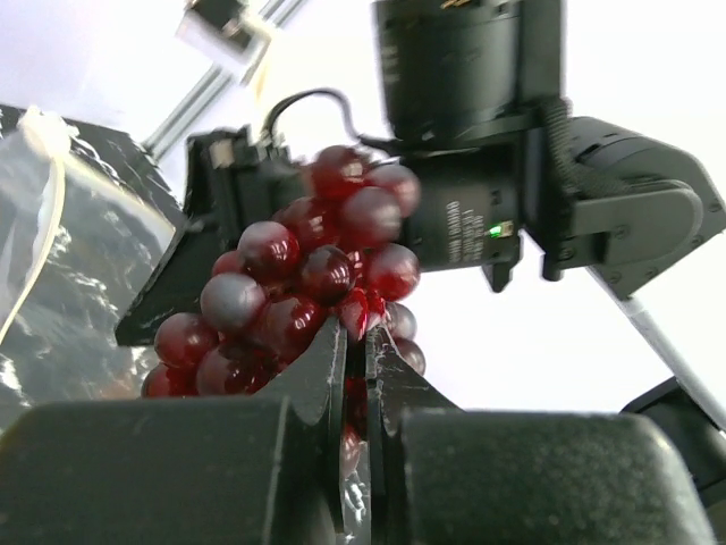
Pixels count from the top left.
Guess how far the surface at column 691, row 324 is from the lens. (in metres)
Estimated at 0.234 m.
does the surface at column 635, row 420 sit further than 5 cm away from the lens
no
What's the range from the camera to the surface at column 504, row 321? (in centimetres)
69.1 cm, roughly.
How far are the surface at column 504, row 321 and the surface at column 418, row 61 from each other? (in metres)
I'd say 0.583 m.
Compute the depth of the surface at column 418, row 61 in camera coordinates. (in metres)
Close to 0.163 m.
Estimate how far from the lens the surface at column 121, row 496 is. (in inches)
That's 1.3 in.
